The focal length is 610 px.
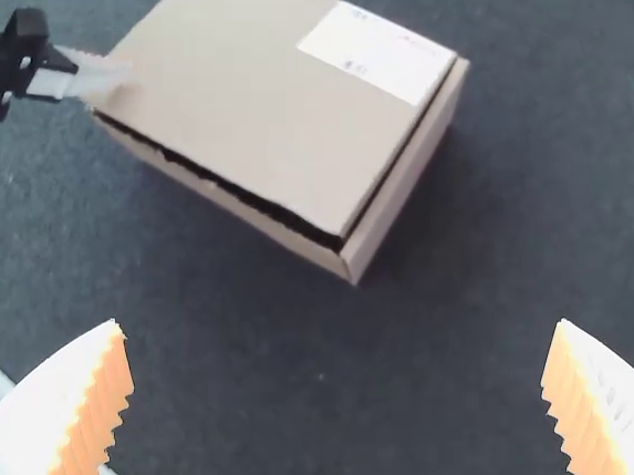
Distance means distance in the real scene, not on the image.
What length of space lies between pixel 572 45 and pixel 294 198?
0.849 feet

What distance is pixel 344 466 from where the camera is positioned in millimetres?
352

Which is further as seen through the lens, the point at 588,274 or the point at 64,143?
the point at 64,143

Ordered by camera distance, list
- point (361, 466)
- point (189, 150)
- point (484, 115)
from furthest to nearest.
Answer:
point (484, 115) → point (361, 466) → point (189, 150)

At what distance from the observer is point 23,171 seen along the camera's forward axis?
0.41 m

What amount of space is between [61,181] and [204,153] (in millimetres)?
174

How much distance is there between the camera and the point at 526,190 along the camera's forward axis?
14.82 inches

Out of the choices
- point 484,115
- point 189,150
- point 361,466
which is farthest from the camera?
point 484,115

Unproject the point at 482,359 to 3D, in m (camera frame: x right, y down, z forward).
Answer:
(0.101, 0.075, 0.357)

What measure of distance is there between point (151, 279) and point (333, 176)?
0.540 ft

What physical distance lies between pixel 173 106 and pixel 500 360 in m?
0.24

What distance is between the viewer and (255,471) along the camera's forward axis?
356mm

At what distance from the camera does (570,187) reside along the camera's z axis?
37.4cm

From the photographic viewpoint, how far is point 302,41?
30.5 cm

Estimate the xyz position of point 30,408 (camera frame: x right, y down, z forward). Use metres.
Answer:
(-0.057, 0.033, 0.103)

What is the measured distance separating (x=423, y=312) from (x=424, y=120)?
4.80 inches

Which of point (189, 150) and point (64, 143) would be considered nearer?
point (189, 150)

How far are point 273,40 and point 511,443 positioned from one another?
27.6 centimetres

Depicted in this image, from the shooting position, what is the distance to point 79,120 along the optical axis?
0.42m

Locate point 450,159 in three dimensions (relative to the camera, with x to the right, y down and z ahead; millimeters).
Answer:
(86, -50, 385)

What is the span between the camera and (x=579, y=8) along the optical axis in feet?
1.31

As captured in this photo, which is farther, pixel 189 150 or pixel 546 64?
pixel 546 64

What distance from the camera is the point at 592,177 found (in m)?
0.37
